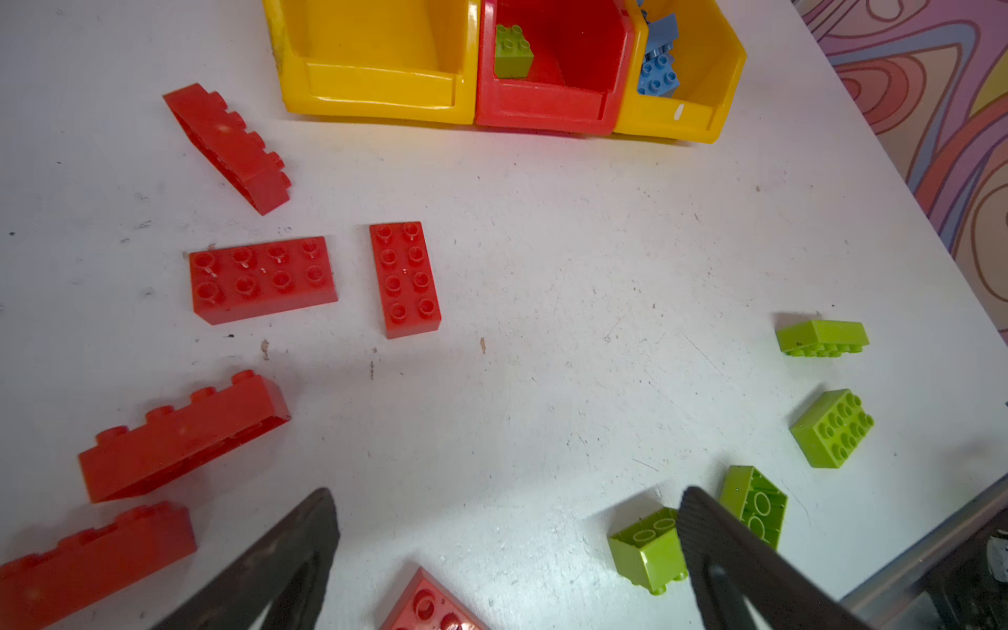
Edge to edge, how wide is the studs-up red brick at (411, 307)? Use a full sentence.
To fit around the studs-up red brick at (411, 307), the fingers should spread 3 centimetres.

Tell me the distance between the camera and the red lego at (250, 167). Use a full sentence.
The camera is separated from the red lego at (250, 167) by 19 centimetres.

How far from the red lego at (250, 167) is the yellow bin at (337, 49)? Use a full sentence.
As the crow flies, the yellow bin at (337, 49) to the red lego at (250, 167) is 14 centimetres.

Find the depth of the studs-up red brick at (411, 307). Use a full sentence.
The estimated depth of the studs-up red brick at (411, 307) from the camera is 21 centimetres.

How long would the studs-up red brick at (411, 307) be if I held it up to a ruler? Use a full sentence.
In the real world, the longest dimension of the studs-up red brick at (411, 307) is about 7 centimetres.

